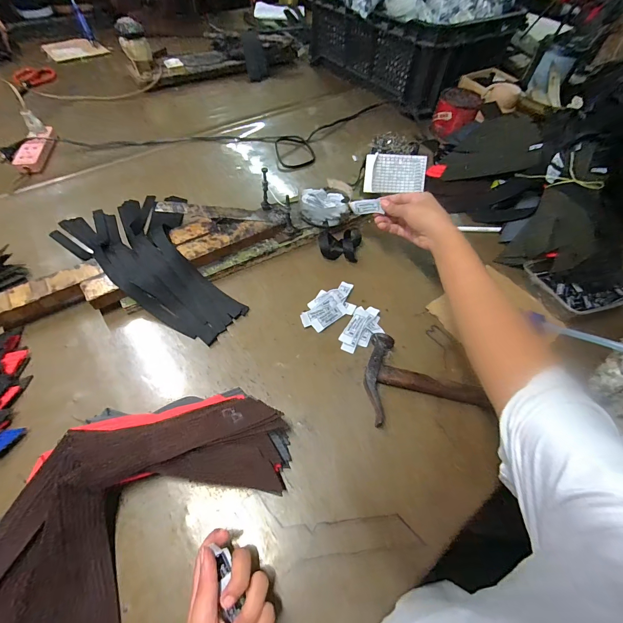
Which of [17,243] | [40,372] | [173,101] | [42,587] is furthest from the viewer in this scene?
[173,101]

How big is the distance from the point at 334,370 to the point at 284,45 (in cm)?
111.7

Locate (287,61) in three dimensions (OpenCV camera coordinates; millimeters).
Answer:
(-78, -806, 1031)

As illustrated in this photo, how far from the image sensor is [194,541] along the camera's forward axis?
33.6cm

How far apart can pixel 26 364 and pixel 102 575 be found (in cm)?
27.5

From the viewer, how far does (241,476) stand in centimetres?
35.0

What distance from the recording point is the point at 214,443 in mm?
352

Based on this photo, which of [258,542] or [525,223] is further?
[525,223]

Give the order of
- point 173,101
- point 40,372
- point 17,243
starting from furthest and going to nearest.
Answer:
point 173,101
point 17,243
point 40,372

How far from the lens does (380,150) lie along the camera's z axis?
558mm

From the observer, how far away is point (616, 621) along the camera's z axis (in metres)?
0.161

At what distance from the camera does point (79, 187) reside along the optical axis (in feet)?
2.081

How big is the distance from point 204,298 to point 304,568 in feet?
1.168

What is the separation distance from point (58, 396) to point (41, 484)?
0.133m

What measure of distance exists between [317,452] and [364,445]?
5.7 cm

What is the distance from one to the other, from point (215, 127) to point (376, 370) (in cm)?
105.4

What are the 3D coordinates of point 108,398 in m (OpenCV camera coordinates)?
(-0.257, 0.110, 0.404)

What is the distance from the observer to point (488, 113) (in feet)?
2.367

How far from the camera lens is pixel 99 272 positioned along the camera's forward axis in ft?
1.513

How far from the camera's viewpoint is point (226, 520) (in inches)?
13.42

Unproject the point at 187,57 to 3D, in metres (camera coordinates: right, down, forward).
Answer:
(-0.383, -0.785, 0.987)

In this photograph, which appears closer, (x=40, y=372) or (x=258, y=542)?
(x=258, y=542)

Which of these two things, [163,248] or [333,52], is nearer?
[163,248]
